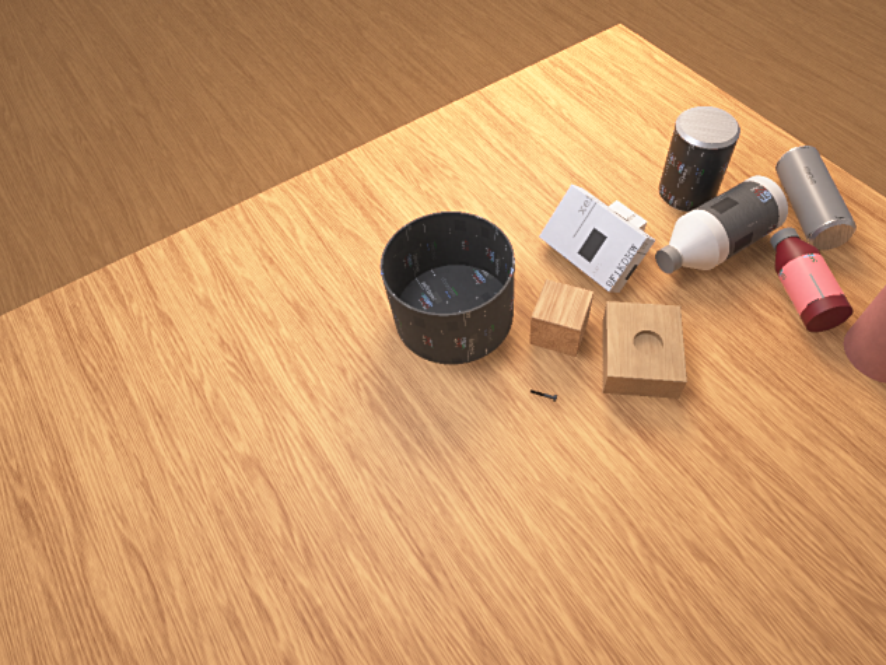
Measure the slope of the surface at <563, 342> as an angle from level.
90°
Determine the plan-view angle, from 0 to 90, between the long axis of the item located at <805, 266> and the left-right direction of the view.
83°
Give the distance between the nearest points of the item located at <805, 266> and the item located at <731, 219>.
0.6cm
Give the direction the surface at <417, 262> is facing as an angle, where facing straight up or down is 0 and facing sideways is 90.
89°
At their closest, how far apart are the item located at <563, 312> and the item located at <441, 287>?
2.6cm
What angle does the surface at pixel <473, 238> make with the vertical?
0°
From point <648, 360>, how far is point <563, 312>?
10.0cm
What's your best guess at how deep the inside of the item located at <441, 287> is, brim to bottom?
8.8cm
